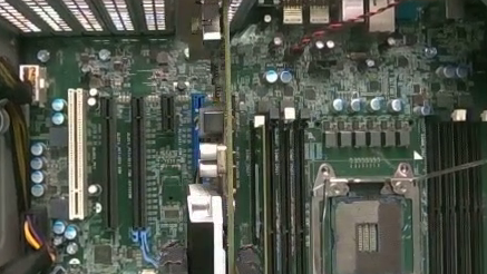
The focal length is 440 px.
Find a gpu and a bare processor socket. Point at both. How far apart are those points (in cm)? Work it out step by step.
Gpu: pixel (207, 224), depth ~ 13.3 cm
Bare processor socket: pixel (367, 235), depth ~ 30.0 cm
Gap in the image plane ~ 12.7 cm
Depth gap = 30.0 - 13.3 = 16.7 cm
Distance = sqrt(gap in the image plane**2 + depth gap**2) = sqrt(12.7**2 + 16.7**2) = 21.0 cm
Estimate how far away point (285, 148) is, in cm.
29.9
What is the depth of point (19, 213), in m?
0.290
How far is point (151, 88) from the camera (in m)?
0.301
